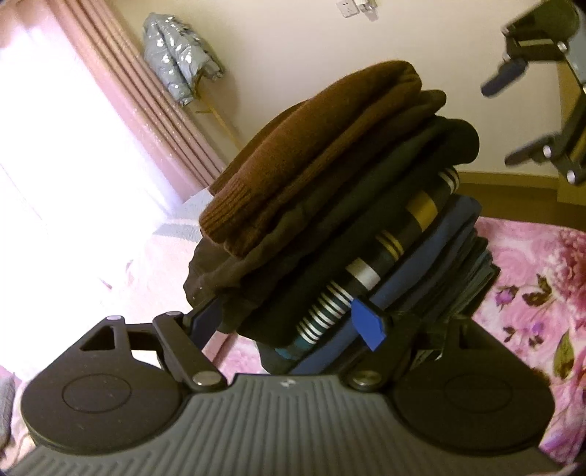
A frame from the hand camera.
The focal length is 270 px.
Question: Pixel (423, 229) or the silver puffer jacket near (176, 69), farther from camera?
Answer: silver puffer jacket near (176, 69)

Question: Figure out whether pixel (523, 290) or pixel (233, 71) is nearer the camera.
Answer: pixel (523, 290)

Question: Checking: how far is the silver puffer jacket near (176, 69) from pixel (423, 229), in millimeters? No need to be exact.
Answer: 1296

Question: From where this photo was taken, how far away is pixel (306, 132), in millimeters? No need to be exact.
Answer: 198

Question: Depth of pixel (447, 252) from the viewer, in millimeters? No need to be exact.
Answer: 309

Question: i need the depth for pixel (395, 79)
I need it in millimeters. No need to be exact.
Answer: 192

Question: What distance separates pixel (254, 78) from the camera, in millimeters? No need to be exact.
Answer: 1264

